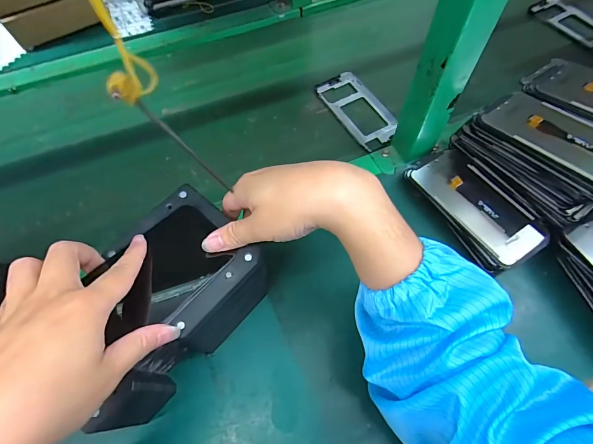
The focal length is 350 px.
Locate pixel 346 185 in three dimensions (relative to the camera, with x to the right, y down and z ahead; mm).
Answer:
(34, -25, 238)

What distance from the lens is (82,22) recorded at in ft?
2.021

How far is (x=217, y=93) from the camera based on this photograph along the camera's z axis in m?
0.579

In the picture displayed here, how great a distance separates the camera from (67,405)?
18.6 cm

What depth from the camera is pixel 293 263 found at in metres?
0.412

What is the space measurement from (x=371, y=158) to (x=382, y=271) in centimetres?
26.7

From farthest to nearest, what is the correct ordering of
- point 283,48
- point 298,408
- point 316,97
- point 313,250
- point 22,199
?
point 283,48 → point 316,97 → point 22,199 → point 313,250 → point 298,408

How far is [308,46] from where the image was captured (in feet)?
2.100

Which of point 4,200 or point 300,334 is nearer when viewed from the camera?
point 300,334

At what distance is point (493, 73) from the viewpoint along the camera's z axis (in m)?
0.630

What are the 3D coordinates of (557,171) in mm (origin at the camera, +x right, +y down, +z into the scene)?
(276, -54, 369)

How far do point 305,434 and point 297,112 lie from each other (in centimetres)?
43.5

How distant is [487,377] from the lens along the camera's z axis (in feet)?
0.809

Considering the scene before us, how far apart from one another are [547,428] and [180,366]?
0.314m

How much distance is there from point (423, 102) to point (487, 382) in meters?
0.286

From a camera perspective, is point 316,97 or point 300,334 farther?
point 316,97

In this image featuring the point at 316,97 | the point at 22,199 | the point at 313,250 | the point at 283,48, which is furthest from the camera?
the point at 283,48

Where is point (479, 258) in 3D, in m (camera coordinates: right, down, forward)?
(0.213, 0.043, 0.404)

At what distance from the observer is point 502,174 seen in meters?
0.429

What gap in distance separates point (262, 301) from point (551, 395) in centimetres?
27.1

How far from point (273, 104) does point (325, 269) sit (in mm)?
298

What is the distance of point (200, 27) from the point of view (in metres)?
0.639

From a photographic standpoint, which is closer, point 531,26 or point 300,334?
point 300,334
